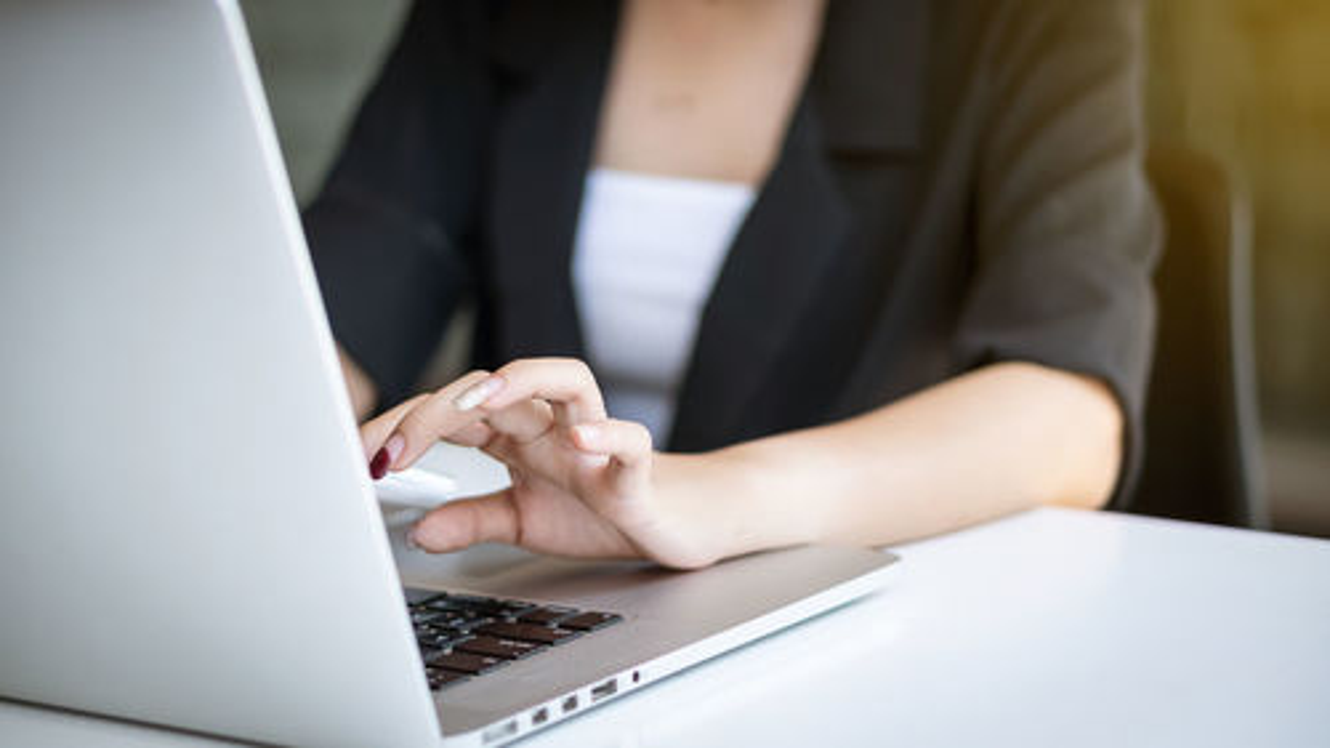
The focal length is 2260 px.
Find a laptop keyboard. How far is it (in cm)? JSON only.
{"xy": [493, 632], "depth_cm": 120.8}
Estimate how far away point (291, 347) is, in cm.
96.9
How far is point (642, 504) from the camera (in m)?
1.298
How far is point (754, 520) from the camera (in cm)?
138.0
